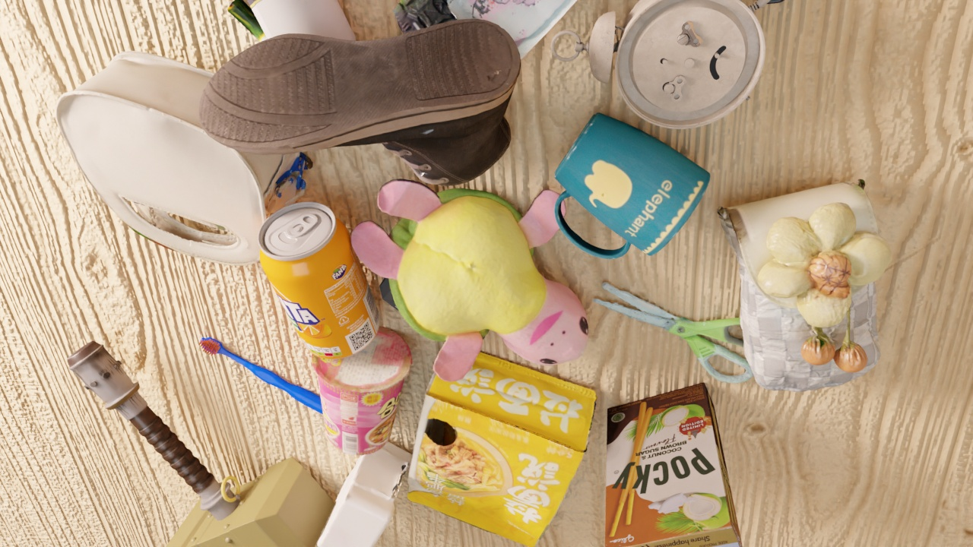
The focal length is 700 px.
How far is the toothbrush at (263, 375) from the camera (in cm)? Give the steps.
Opposite edges: (200, 340), (321, 404)
Physical span across the view: about 15.0 cm
Span in the image = sqrt((321 - 200)^2 + (404 - 340)^2) = 137 px
Depth = focal length * physical span / span in the image = 700 * 15.0 / 137 = 76.6 cm
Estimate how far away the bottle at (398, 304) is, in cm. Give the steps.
Opposite edges: (381, 280), (484, 336)
Physical span across the view: about 11.3 cm
Span in the image = sqrt((484 - 381)^2 + (336 - 280)^2) = 117 px
Depth = focal length * physical span / span in the image = 700 * 11.3 / 117 = 67.6 cm
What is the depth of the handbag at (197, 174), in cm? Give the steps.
Opposite edges: (66, 92), (258, 258)
Physical span across the view: about 23.2 cm
Span in the image = sqrt((258 - 66)^2 + (258 - 92)^2) = 254 px
Depth = focal length * physical span / span in the image = 700 * 23.2 / 254 = 63.9 cm
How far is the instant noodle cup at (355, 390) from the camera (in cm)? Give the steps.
Opposite edges: (381, 327), (380, 449)
Physical span across the view: about 12.4 cm
Span in the image = sqrt((381 - 380)^2 + (449 - 327)^2) = 122 px
Depth = focal length * physical span / span in the image = 700 * 12.4 / 122 = 71.1 cm
